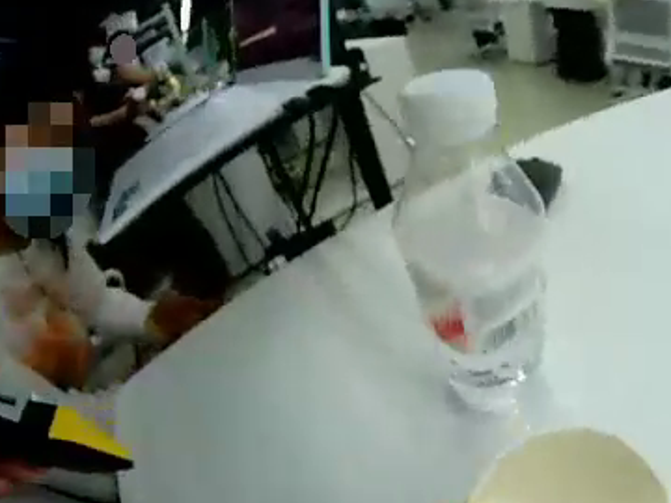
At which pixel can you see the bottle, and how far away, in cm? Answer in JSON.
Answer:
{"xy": [472, 269], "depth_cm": 13.5}

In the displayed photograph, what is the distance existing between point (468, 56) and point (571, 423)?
14.953ft

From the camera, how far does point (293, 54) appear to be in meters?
0.381

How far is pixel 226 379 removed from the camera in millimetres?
313

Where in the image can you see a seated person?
(6, 306)

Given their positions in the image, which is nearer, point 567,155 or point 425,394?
point 425,394

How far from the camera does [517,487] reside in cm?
8.9

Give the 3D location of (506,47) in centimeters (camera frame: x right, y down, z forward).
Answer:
(145.1, -205.4, 320.9)

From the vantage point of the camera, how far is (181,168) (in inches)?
13.23

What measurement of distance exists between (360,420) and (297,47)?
0.348 meters

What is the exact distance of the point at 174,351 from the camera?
1.238ft

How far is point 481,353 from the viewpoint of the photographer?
0.519ft

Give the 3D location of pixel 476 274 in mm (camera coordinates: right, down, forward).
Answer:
(50, 8, 136)

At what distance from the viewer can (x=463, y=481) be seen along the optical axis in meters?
0.176

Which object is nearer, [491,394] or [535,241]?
[535,241]

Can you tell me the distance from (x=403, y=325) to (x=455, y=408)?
82 mm

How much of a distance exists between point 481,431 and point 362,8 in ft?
16.618

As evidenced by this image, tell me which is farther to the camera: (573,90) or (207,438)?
(573,90)

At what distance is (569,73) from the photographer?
259.0 centimetres

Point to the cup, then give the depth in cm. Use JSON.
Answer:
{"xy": [593, 502], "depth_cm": 7.9}
